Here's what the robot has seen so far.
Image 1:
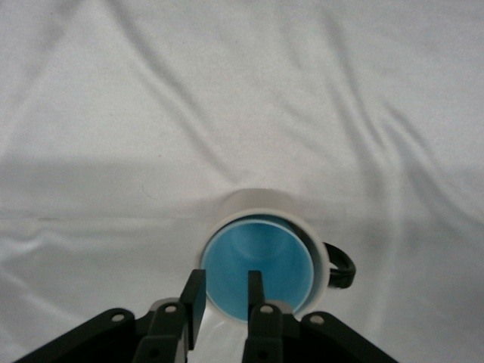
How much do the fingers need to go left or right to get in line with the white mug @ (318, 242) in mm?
Right 66 mm.
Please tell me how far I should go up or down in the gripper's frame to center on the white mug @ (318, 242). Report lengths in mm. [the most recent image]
Up 14 mm.
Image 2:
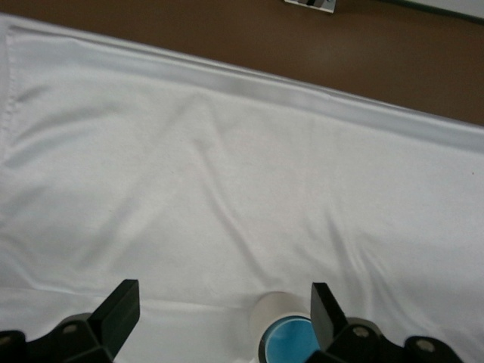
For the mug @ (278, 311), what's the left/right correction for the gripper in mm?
Right 53 mm.
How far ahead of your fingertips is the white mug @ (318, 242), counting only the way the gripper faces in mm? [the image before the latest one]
Around 59 mm.
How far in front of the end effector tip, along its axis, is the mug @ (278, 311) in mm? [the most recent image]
Around 192 mm.
